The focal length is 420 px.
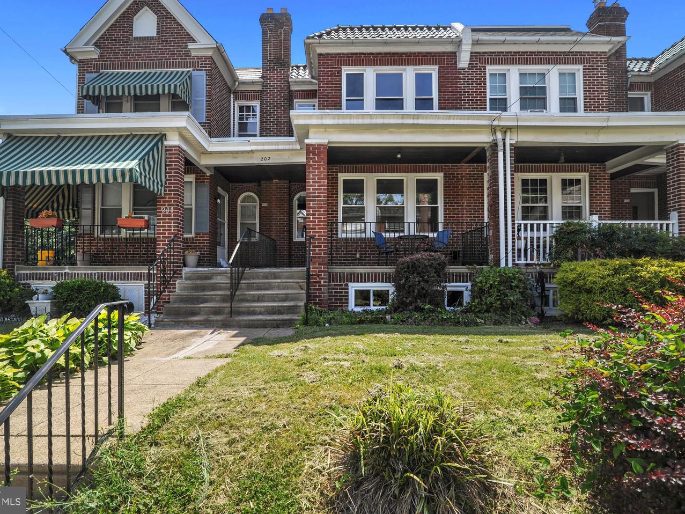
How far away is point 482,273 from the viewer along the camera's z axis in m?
8.98

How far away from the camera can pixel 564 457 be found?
92.0 inches

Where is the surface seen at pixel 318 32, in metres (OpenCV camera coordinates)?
(-0.72, -6.74, 12.73)

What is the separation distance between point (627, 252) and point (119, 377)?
961cm

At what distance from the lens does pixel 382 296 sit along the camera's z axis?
32.4 ft

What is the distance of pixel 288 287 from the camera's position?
9457mm

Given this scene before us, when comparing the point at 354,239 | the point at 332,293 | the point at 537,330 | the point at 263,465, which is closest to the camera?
the point at 263,465

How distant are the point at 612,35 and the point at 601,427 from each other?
16553 millimetres

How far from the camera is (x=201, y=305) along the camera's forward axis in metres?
8.88

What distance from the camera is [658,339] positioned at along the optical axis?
211cm

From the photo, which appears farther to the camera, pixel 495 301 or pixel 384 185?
pixel 384 185

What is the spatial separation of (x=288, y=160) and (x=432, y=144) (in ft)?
13.0

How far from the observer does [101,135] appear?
9879mm

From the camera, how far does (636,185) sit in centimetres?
1471

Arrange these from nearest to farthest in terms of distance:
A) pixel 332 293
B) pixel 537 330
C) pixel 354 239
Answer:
1. pixel 537 330
2. pixel 332 293
3. pixel 354 239

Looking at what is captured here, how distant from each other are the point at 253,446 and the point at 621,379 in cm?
231

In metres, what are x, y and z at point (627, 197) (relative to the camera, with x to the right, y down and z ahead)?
(9.21, -1.94, 14.06)

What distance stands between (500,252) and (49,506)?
30.9 feet

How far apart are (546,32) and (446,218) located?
716 cm

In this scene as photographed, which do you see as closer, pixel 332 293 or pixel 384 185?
pixel 332 293

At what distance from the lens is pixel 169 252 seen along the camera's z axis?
971cm

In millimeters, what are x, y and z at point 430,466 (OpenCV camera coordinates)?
(536, 1282, 2617)
